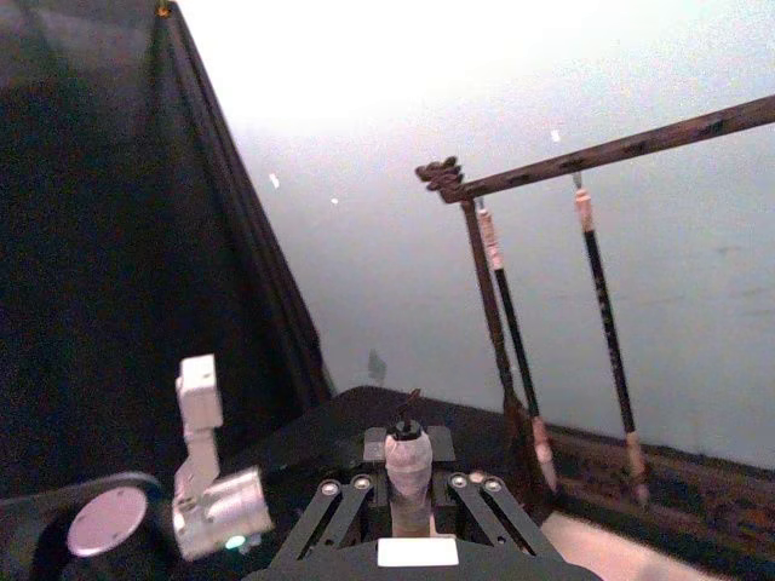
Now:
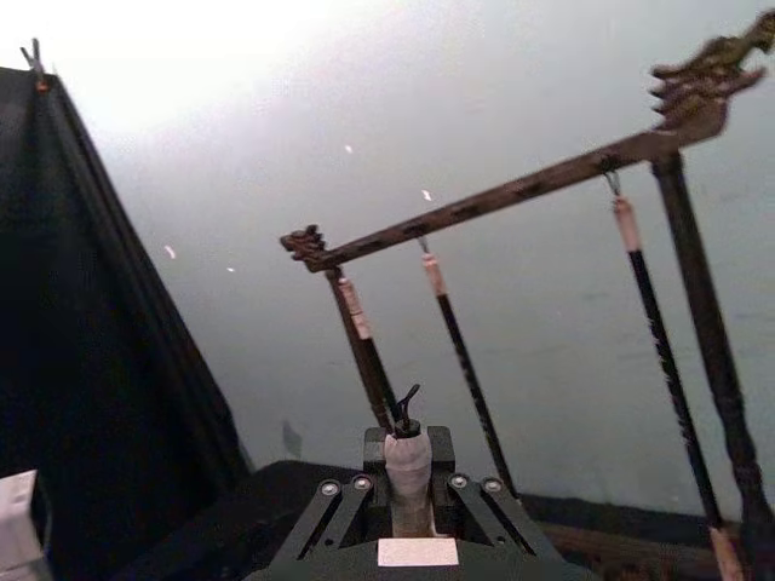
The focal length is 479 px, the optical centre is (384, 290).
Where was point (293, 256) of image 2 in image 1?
[428, 186]
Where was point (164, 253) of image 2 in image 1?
[267, 181]
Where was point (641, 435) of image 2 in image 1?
[754, 392]
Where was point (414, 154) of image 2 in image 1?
[548, 92]
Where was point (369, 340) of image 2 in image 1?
[501, 271]
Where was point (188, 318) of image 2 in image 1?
[284, 246]
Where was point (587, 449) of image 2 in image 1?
[690, 401]
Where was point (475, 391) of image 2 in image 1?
[609, 326]
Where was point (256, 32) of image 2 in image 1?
out of view
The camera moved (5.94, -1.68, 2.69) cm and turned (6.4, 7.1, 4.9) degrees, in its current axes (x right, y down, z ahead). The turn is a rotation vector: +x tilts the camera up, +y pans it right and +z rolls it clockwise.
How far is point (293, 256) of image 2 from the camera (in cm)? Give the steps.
In image 1: (428, 186)
Lens distortion: small
Corrected for the turn = (428, 186) rotated by (-6.4, -7.1, -4.9) degrees = (362, 240)
Shift in x = 362 - 293 = 69 px
Pixels from centre = 362 - 384 = -22 px
Depth = (focal length · move right - pixels from centre · move ahead) / shift = (479 · 5.94 - (-22) · 2.69) / 69 = (2845.26 - (-59.18)) / 69 = 2904.44 / 69 = 42.1 cm
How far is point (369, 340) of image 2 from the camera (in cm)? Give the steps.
In image 1: (501, 271)
Lens distortion: small
Corrected for the turn = (501, 271) rotated by (-6.4, -7.1, -4.9) degrees = (440, 317)
Shift in x = 440 - 369 = 71 px
Pixels from centre = 440 - 384 = 56 px
Depth = (focal length · move right - pixels from centre · move ahead) / shift = (479 · 5.94 - 56 · 2.69) / 71 = (2845.26 - 150.64) / 71 = 2694.62 / 71 = 38.0 cm
